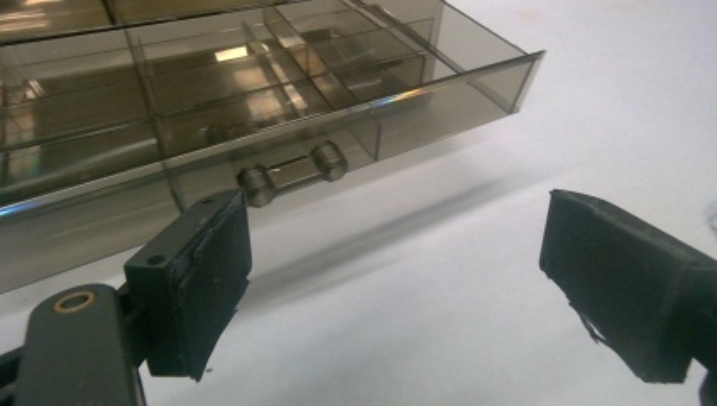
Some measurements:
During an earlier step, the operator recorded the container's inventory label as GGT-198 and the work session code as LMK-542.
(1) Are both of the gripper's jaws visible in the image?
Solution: Yes, both dark jaws are visible, one on each side of the image.
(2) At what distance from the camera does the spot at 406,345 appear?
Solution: about 12.7 cm
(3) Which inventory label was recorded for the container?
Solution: GGT-198
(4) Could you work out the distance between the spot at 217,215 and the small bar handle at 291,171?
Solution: about 4.1 cm
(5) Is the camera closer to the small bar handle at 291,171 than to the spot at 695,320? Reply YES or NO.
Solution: NO
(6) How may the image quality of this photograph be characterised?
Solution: The image is somewhat soft and grainy, although the main objects remain clearly discernible.
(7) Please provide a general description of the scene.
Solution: A translucent, smoky-coloured container with internal dividers rests on a pale surface in the upper left of the view. It has a small bar with rounded ends on its front side. Two dark gripper jaws are held apart in the foreground, with nothing between them.
